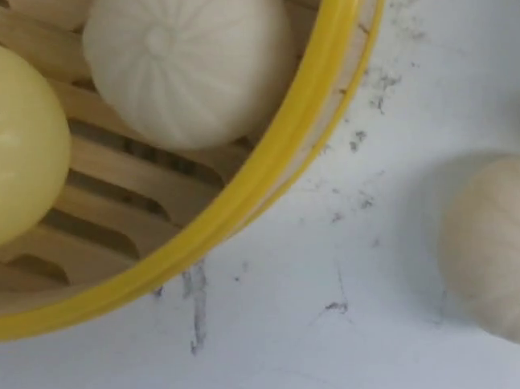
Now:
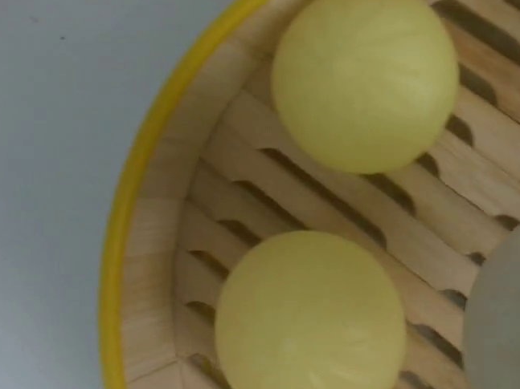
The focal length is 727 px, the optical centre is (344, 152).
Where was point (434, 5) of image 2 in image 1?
out of view
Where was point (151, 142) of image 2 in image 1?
out of view
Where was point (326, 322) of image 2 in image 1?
out of view
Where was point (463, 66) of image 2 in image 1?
out of view
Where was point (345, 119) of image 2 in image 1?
out of view
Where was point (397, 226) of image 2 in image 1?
out of view
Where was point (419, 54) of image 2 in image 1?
out of view
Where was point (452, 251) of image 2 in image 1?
out of view
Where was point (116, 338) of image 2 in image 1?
out of view
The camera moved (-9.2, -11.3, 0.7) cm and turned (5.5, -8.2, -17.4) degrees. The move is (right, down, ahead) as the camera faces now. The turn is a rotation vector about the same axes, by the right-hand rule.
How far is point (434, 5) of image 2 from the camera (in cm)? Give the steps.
Same point in image 1: out of view, so can't triangulate
Estimated depth ≈ 22.6 cm
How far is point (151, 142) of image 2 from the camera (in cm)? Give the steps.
Same point in image 1: out of view, so can't triangulate
Estimated depth ≈ 21.2 cm
